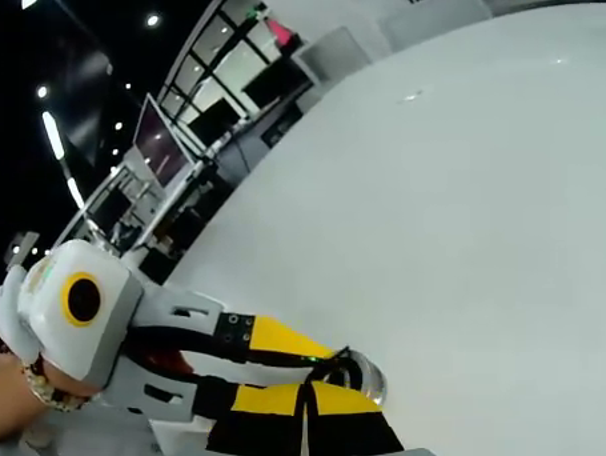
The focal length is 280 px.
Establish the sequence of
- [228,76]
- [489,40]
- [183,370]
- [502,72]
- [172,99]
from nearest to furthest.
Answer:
[183,370]
[502,72]
[489,40]
[228,76]
[172,99]

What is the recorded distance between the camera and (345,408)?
0.249ft

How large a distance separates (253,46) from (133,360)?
12.608ft

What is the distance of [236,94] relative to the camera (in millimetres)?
3738

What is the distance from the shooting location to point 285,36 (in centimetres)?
199.1

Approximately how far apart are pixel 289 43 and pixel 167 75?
2705mm

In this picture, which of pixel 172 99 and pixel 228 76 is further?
pixel 172 99

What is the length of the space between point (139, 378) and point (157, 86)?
4913mm

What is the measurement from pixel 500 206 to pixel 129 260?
3763mm

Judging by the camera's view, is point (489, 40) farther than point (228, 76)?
No

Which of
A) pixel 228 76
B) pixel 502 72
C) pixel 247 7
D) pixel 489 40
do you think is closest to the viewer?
pixel 502 72

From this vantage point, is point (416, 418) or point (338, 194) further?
point (338, 194)

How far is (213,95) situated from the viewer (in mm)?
3856

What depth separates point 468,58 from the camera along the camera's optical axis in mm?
397

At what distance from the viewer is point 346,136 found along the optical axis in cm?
45.4

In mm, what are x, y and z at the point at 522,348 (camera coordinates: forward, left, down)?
(93, -103, 54)

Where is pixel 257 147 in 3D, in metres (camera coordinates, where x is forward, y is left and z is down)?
(2.151, 0.358, -0.640)

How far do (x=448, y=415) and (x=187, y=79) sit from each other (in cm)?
478.6

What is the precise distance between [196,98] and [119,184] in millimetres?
2113

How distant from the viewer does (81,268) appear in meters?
0.110

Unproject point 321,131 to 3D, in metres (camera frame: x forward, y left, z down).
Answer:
(0.576, -0.039, -0.206)

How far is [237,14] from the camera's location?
2749 millimetres

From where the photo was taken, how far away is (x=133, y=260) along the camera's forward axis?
3.122 meters
